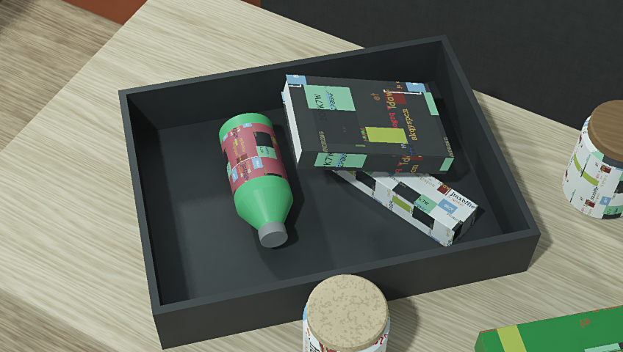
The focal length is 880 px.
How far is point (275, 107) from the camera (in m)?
1.10
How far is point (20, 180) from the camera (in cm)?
103.7
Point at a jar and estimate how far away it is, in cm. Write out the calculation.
Pixel: (346, 317)
Opposite edges: (303, 313), (389, 313)
Apparent span = 389 − 303 = 86 px
Real span ≈ 7.8 cm
Distance = focal length × real span / apparent span = 880 × 7.8 / 86 = 79.8 cm
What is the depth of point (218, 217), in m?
1.00
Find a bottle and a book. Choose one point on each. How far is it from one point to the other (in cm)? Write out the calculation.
Bottle: at (257, 175), depth ≈ 96.1 cm
Book: at (364, 125), depth ≈ 95.7 cm
Offset across the image ≈ 12.8 cm
Depth offset = 96.1 − 95.7 = 0.4 cm
Total distance = √(offset across the image² + depth offset²) = √(12.8² + 0.4²) = 12.8 cm
